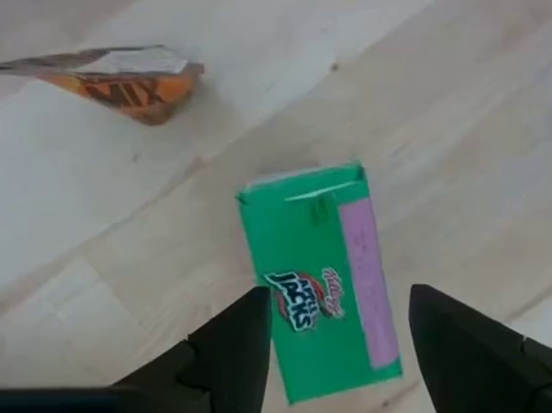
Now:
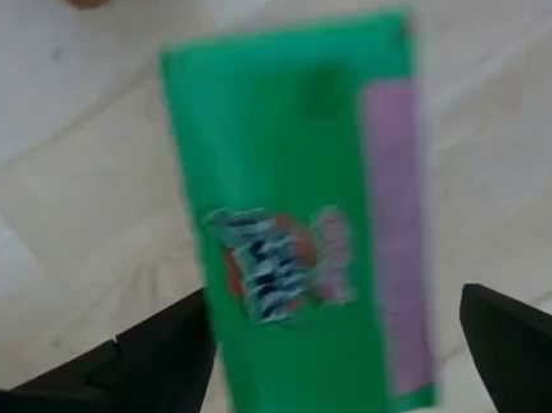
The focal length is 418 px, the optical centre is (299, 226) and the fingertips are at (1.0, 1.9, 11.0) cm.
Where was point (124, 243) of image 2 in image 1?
[184, 285]
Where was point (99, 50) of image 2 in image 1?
[164, 153]
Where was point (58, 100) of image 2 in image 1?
[134, 189]
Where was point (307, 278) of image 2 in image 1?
[320, 305]
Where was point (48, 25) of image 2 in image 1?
[128, 140]
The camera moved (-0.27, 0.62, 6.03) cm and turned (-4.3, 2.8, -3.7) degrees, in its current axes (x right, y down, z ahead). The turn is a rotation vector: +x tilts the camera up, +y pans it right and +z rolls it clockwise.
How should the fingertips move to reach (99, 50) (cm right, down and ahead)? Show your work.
Match in image 1: (164, 153)
Lens distortion: small
With the camera's turn undone = (164, 153) rotated by (4.3, -2.8, 3.7) degrees = (145, 109)
Parallax in y = 109 − 50 = 59 px
Pixels from centre = 109 − 226 = -117 px
Depth = (focal length × move down − pixels from centre × move ahead) ÷ parallax = (418 × 0.62 − (-117) × 6.03) ÷ 59 = (259.16 − (-705.51)) ÷ 59 = 964.67 ÷ 59 = 16.4 cm
Right of the camera = (x − centre x) × depth ÷ focal length = (99 − 299) × 16.4 ÷ 418 = -7.8 cm
Down from the camera = (y − centre y) × depth ÷ focal length = (50 − 226) × 16.4 ÷ 418 = -6.9 cm
Offset = (right, down, depth) − fingertips = (-7.8, -6.9, 16.4) − (1.0, 1.9, 11.0) = (-8.8, -8.8, 5.4) cm
Would closing now pinch that exact spot? no
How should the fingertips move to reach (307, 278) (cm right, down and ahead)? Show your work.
Match in image 1: (320, 305)
Lens distortion: small, but the parallax is too slight for a reliable depth
Depth ≈ 7.0 cm
Right of the camera = (x − centre x) × depth ÷ focal length = (307 − 299) × 7.0 ÷ 418 = 0.1 cm
Down from the camera = (y − centre y) × depth ÷ focal length = (278 − 226) × 7.0 ÷ 418 = 0.9 cm
Offset = (right, down, depth) − fingertips = (0.1, 0.9, 7.0) − (1.0, 1.9, 11.0) = (-0.9, -1.0, -4.0) cm
Would closing now pinch that exact spot? no
